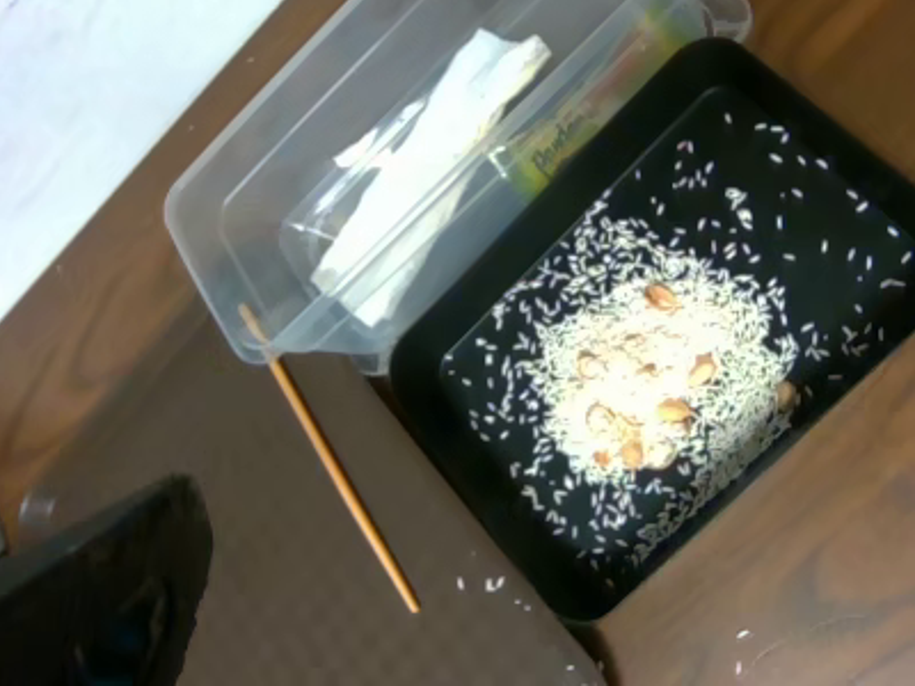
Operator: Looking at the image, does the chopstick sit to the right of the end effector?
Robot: no
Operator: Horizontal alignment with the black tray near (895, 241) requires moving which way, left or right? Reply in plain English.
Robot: I'd say right.
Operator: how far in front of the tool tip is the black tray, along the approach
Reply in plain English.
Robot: Roughly 280 millimeters ahead of the tips.
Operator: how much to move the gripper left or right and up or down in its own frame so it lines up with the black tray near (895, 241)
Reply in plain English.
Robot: The gripper should go 167 millimeters right and 72 millimeters down.
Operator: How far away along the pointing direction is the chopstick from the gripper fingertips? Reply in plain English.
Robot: 317 millimeters or so.
